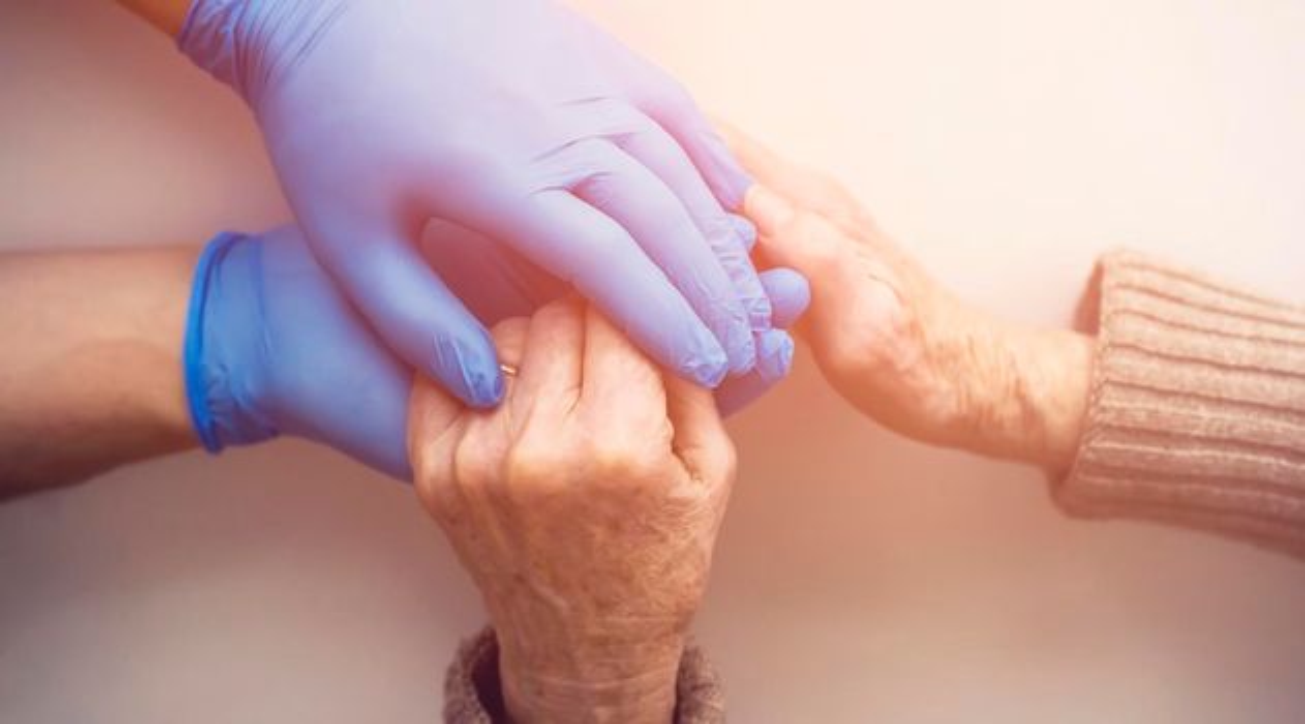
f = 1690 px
1. Hey, how wide's the blue latex glove seen at (x=340, y=356) (inches)? Round it.
4 inches
2. How long is the blue latex glove seen at (x=340, y=356), as best you can tell (inches)? Round it.
8 inches
3. Range to the glove cuff seen at (x=224, y=346) (inches)? Round it.
23 inches
4. How much is the distance from the glove cuff seen at (x=224, y=346) to the blue latex glove seen at (x=340, y=356) (inches)? Round it.
2 inches
5. What's the end-to-end length of the glove cuff seen at (x=224, y=346) (inches)? Round it.
3 inches
